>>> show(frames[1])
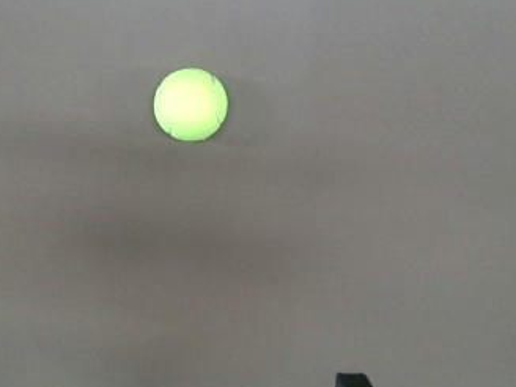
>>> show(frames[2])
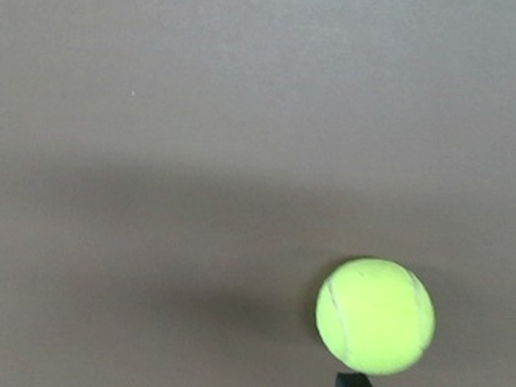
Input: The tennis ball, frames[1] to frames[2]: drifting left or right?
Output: Right.
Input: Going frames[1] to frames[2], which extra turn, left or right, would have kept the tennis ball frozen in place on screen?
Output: Right.
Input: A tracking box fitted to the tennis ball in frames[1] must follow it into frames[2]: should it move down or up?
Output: Down.
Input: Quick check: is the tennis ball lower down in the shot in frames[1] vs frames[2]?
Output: No.
